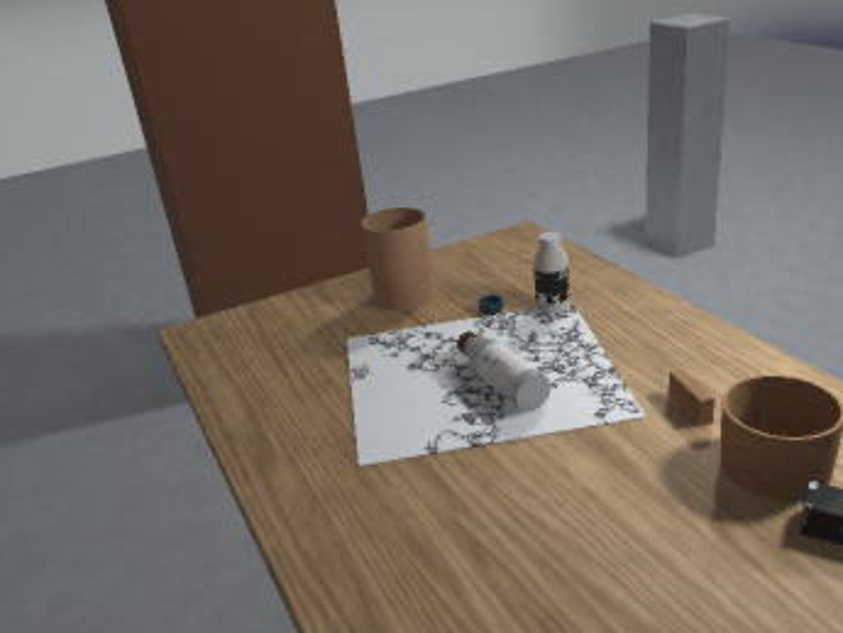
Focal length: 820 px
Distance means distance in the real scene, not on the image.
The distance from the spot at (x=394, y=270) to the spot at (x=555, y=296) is 24 centimeters.
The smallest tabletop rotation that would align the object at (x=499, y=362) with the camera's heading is 24°.
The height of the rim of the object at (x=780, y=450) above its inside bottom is 7 centimeters.
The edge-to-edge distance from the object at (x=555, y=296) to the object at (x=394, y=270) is 16 centimeters.
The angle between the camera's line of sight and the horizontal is 27°.
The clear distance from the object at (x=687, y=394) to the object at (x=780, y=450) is 3 centimeters.
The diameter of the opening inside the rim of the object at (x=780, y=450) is 11 centimeters.
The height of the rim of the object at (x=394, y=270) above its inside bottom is 12 centimeters.
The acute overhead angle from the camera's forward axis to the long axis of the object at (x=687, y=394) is 10°.
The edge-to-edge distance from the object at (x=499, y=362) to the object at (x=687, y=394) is 14 centimeters.
